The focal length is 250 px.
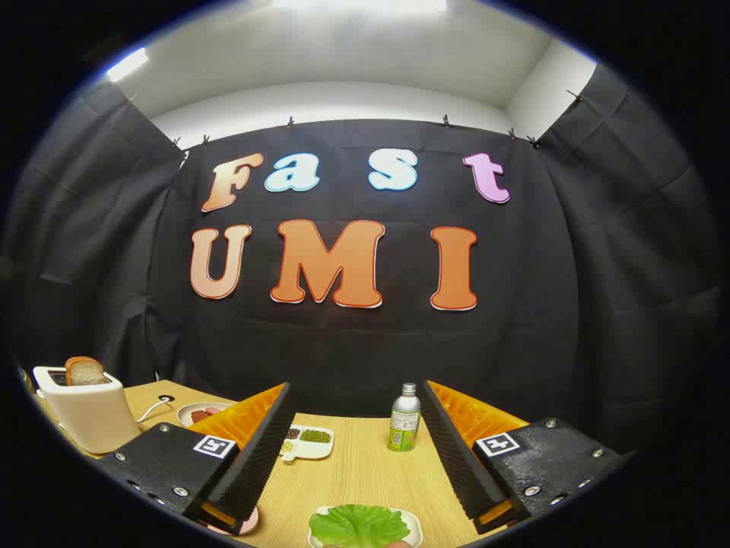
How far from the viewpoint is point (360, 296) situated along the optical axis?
797mm

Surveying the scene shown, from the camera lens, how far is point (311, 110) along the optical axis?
3.632 ft

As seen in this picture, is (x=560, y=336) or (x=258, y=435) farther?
(x=560, y=336)

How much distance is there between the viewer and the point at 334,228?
862 millimetres

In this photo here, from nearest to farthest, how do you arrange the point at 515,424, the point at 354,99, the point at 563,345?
the point at 515,424
the point at 563,345
the point at 354,99

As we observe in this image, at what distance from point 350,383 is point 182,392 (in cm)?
57.3

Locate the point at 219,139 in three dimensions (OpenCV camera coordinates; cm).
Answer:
(-85.0, -92.6, 108.2)

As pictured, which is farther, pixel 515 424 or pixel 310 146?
pixel 310 146

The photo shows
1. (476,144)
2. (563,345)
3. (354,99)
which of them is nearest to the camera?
(563,345)

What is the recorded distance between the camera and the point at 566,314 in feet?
2.336

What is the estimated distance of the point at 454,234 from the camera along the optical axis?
2.706 feet

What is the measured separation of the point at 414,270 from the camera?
0.807 metres

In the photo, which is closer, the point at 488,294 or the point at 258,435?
the point at 258,435

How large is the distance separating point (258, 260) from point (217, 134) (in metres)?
1.150

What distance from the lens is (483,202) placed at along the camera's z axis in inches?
33.24

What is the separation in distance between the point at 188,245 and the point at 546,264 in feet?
4.907

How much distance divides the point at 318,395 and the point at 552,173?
56.29 inches

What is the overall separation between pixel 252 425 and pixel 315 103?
64.30 inches

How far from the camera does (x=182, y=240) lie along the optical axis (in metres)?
0.928

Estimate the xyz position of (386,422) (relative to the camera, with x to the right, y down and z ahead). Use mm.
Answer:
(61, 456, 557)

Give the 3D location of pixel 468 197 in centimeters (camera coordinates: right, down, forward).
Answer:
(39.5, -33.7, 85.4)

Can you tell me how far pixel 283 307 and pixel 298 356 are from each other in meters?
0.197

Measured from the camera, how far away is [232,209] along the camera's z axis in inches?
36.71
